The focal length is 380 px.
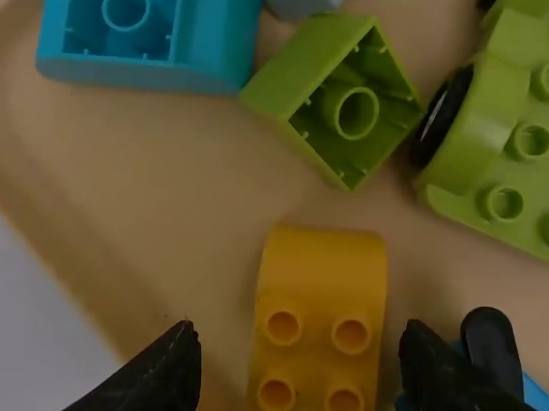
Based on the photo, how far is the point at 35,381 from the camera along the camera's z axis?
12.3 centimetres

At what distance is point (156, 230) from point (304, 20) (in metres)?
0.078

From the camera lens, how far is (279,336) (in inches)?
3.58

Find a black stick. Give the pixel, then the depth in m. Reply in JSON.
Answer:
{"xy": [492, 348], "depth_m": 0.083}

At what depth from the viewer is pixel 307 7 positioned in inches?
4.08

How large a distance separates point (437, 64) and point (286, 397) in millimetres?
103

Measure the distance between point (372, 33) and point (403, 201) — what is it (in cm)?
4.9

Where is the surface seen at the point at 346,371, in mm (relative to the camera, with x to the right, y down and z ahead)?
(17, 40, 89)

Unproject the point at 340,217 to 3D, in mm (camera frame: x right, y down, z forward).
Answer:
(20, 4, 113)

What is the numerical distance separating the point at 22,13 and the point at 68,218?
68 millimetres

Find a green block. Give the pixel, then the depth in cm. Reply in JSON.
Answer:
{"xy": [340, 101], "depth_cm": 9.0}

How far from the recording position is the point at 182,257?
118mm

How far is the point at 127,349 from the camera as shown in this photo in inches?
4.41

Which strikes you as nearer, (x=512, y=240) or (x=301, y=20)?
(x=512, y=240)

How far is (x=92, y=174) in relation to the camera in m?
0.124

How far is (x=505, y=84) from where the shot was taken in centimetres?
8.0

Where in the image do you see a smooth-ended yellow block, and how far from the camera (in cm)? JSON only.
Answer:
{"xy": [321, 284], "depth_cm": 9.2}

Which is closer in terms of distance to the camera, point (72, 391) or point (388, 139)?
point (388, 139)

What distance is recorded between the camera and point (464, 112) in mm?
79

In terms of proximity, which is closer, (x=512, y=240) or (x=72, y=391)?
(x=512, y=240)
